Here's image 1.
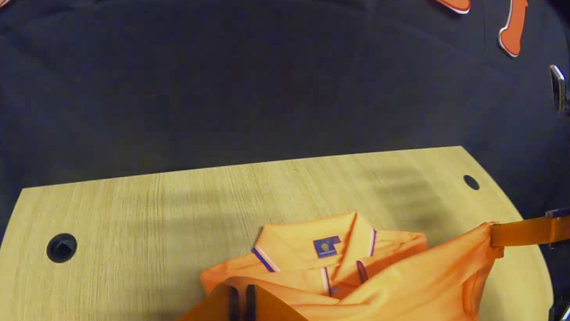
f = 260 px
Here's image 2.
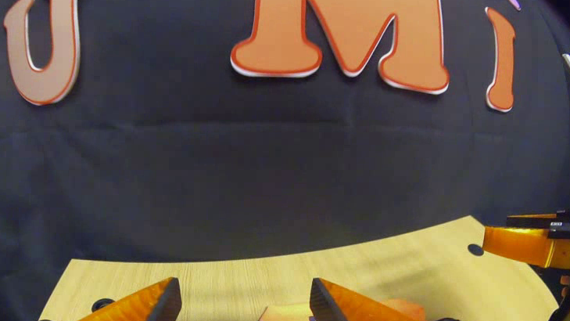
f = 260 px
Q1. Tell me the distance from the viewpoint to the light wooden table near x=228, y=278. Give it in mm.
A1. Close to 418 millimeters.

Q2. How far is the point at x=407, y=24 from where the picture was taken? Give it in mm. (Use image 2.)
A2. It's about 289 millimeters away.

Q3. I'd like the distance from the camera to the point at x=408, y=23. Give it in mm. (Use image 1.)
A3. 274 millimeters from the camera.

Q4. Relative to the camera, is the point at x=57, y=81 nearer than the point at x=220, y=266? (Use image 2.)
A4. Yep

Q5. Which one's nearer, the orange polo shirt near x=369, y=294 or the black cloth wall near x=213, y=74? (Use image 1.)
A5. The nearer one is the orange polo shirt.

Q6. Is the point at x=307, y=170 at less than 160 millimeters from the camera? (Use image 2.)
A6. Nope

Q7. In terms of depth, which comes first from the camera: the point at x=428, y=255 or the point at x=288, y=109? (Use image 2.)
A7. Going with the point at x=288, y=109.

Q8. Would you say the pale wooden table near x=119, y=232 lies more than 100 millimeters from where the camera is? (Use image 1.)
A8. Yep

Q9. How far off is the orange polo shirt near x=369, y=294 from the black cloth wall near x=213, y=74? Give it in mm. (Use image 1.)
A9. Close to 335 millimeters.

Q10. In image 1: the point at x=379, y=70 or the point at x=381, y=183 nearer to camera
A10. Closer: the point at x=379, y=70

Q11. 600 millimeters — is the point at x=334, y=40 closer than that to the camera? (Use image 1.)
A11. Yep

